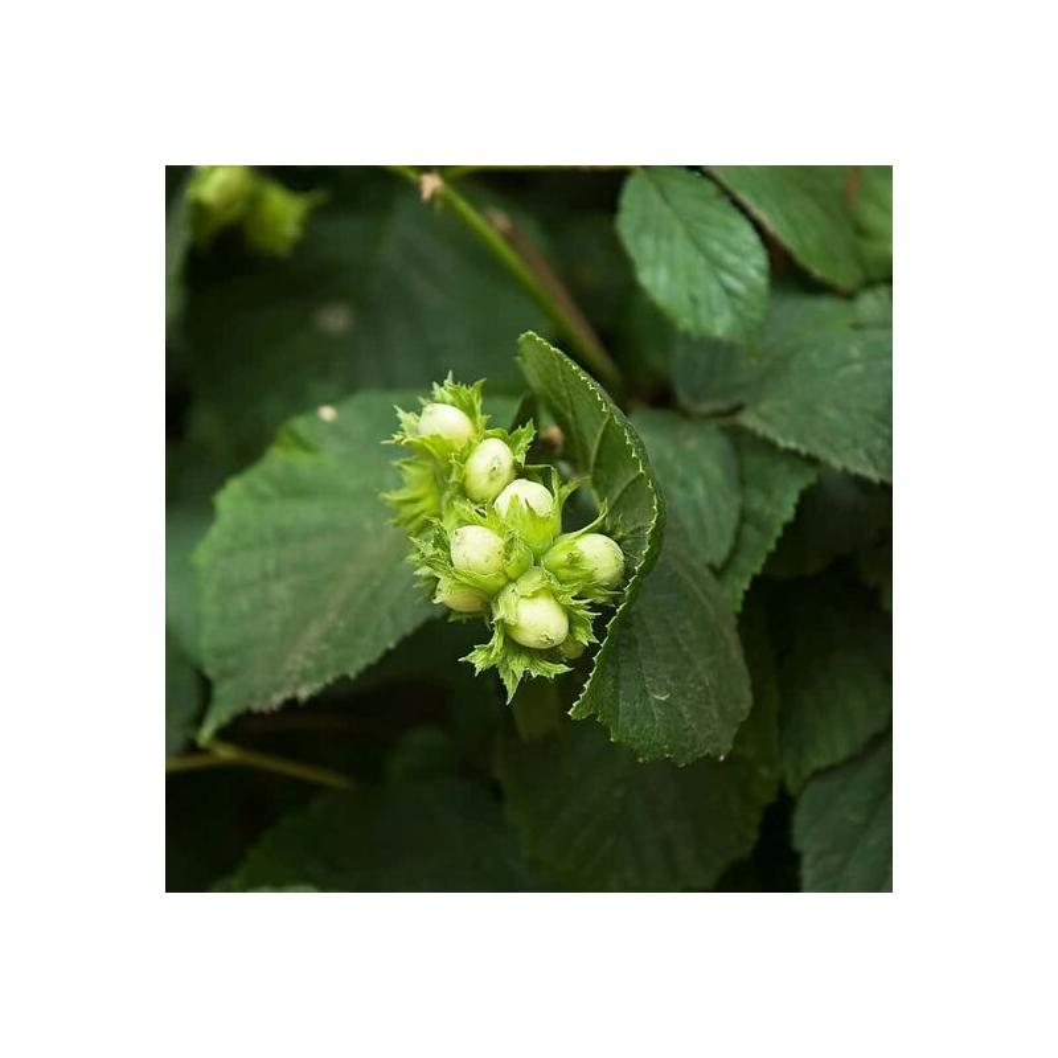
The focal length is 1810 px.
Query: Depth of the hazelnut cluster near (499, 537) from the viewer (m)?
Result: around 0.401 meters
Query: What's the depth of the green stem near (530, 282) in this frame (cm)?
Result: around 55.5 centimeters
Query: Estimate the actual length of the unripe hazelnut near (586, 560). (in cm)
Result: around 1.8 centimeters
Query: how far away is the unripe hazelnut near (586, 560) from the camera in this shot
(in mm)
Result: around 407 millimeters
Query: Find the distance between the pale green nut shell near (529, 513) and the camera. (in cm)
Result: around 40.5 centimeters
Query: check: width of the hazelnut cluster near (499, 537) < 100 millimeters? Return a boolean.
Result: true
